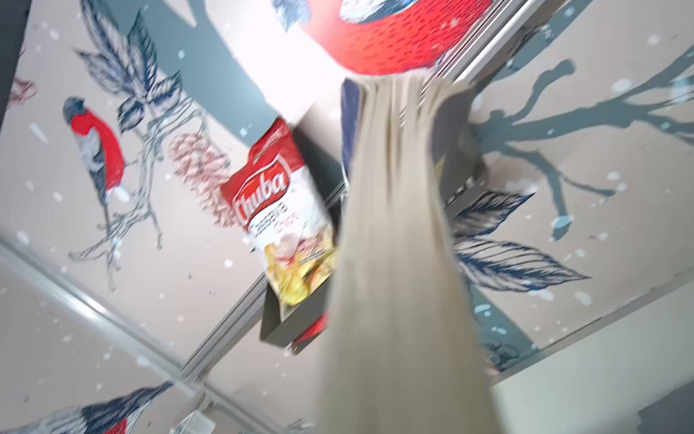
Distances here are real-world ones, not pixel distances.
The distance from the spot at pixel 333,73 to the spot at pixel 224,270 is 42.4 cm.
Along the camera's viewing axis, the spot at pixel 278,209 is 54.5 cm out.
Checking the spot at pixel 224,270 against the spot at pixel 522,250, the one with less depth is the spot at pixel 522,250.
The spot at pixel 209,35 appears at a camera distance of 57.2 cm.
